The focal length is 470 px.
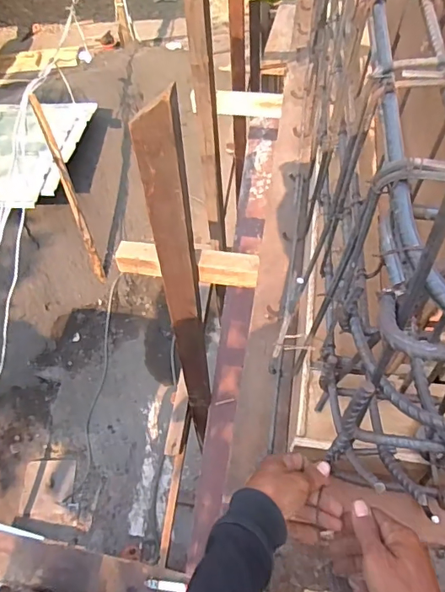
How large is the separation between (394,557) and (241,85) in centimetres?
188.8

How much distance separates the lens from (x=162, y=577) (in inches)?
21.43

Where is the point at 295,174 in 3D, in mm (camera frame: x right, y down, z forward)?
(149, -251, 970)

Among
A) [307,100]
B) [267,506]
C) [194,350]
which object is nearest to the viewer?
[267,506]

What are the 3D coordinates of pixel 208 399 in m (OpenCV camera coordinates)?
(-0.047, 0.341, 1.566)

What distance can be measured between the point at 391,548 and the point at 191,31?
3.775ft

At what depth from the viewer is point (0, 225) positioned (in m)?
2.560

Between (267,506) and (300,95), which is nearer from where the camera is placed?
(267,506)

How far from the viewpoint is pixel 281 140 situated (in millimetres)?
1094

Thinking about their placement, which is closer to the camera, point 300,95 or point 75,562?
point 75,562

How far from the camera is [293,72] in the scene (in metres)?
1.214

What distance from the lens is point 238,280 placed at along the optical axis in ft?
3.485

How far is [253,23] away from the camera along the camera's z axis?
7.972ft

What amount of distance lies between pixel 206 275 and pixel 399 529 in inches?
27.05

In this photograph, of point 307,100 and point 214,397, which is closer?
point 307,100

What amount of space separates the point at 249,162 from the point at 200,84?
0.934m

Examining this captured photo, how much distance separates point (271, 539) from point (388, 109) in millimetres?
395

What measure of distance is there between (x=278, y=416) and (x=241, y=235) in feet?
4.169

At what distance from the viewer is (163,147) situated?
2.367 feet

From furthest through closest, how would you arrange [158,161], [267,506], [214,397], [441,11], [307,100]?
[214,397] → [307,100] → [158,161] → [441,11] → [267,506]

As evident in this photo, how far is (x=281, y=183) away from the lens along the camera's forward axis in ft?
3.279

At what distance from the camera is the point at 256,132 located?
2.216 metres

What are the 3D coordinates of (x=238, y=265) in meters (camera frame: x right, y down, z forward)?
(0.034, -0.068, 1.034)
